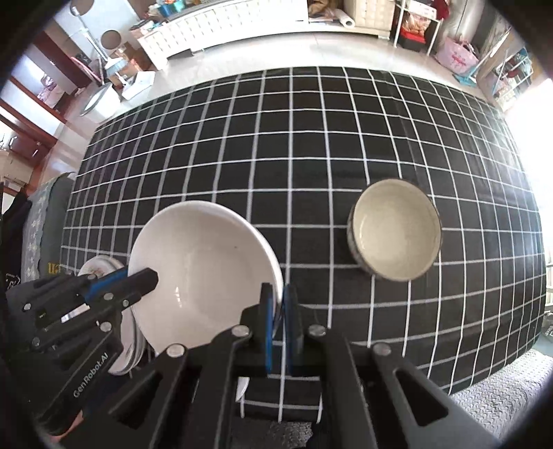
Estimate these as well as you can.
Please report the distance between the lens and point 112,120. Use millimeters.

approximately 366mm

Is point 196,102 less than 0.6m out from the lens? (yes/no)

yes

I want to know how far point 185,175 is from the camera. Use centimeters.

approximately 29.4cm

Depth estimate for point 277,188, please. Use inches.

approximately 10.6in

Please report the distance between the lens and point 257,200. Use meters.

approximately 0.270m

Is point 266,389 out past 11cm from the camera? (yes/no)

yes

